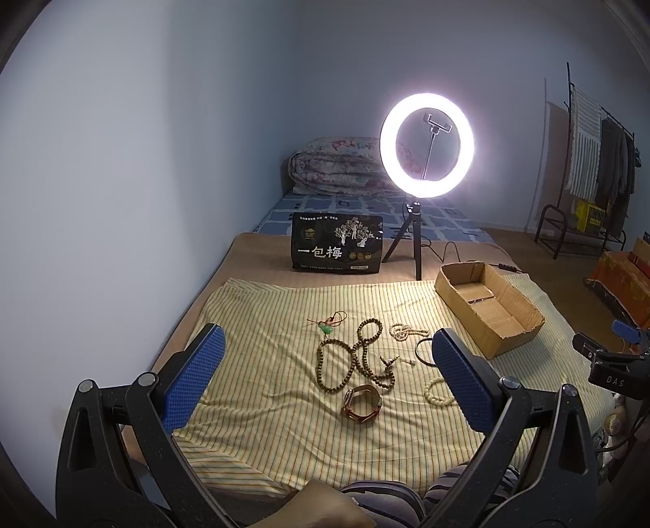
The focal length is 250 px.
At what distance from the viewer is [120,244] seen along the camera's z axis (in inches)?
12.34

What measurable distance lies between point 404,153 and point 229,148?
0.95 meters

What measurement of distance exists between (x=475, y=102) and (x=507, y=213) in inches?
40.56

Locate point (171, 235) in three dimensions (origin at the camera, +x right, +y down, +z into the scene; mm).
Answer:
(-330, -46, 462)

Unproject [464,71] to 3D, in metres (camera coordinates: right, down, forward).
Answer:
(1.063, -1.428, 1.304)

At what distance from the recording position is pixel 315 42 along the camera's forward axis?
4.313ft

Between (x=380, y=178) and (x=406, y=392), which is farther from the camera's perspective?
(x=380, y=178)

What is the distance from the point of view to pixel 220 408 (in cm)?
30.9

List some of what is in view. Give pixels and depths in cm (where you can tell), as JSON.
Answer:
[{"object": "red cord", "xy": [327, 325]}, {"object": "brown-banded wristwatch", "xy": [361, 404], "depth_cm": 33.7}]

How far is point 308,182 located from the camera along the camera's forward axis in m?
1.35

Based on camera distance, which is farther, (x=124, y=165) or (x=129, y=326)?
(x=129, y=326)

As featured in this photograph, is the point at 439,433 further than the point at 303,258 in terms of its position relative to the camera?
No

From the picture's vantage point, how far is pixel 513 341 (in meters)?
0.36

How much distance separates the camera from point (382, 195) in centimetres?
139.0

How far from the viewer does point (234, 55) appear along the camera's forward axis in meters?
0.58

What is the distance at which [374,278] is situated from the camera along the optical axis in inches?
25.52

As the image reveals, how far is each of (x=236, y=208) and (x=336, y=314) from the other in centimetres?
51.6

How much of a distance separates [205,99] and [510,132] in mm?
2194
